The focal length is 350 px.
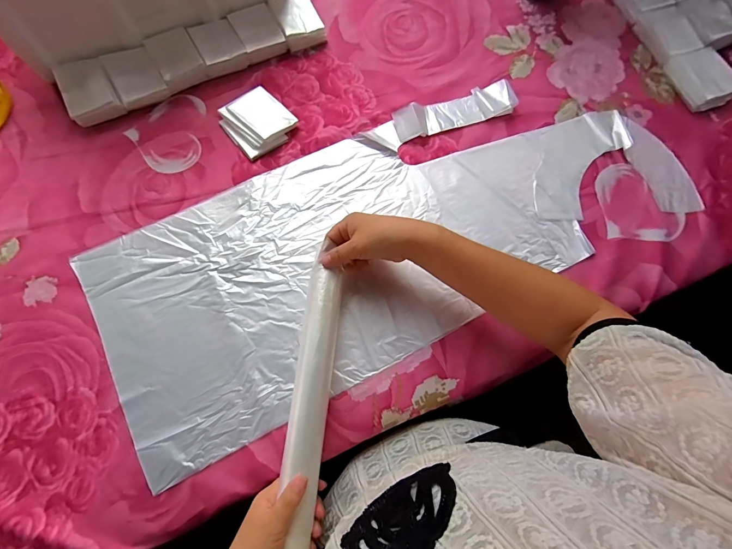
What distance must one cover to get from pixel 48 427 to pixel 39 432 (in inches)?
0.43

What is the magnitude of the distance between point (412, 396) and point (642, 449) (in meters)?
0.224

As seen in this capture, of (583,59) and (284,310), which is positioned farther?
(583,59)

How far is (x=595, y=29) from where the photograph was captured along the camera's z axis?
567 mm

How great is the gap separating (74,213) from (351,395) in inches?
17.37

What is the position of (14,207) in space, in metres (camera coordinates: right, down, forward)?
(-0.469, -0.090, 0.467)

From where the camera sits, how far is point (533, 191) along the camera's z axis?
490mm

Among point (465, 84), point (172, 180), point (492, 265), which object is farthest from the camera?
point (465, 84)

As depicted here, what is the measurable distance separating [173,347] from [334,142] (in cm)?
34.8

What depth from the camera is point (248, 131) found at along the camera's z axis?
48.5 cm

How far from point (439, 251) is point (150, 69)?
1.604 ft

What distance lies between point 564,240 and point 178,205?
1.730ft

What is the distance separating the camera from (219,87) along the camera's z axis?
1.736 feet

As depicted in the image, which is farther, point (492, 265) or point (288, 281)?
point (288, 281)

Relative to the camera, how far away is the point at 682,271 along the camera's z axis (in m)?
0.462

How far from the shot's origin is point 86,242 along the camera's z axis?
0.460 metres

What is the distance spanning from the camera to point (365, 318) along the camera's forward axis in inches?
17.34

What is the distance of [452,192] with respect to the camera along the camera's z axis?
490 millimetres

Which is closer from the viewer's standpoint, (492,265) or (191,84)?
(492,265)

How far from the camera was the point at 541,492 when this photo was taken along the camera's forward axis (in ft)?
0.785

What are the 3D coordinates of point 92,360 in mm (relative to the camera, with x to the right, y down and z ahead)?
(-329, 103, 421)

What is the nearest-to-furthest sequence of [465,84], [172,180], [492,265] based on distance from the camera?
1. [492,265]
2. [172,180]
3. [465,84]

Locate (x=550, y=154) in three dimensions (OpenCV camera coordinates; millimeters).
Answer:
(266, -174, 507)
